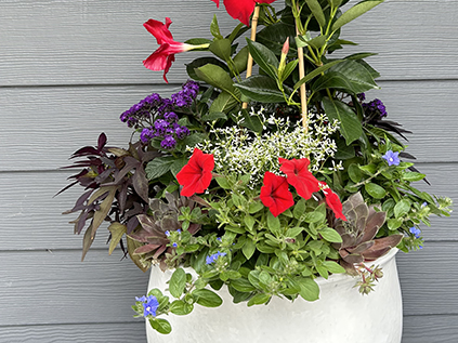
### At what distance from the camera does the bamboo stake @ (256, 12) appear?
about 116.9 cm

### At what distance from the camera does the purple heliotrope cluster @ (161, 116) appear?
about 121.2 cm

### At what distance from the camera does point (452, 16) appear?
about 145.5 cm

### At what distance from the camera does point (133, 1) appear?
about 144.0 cm

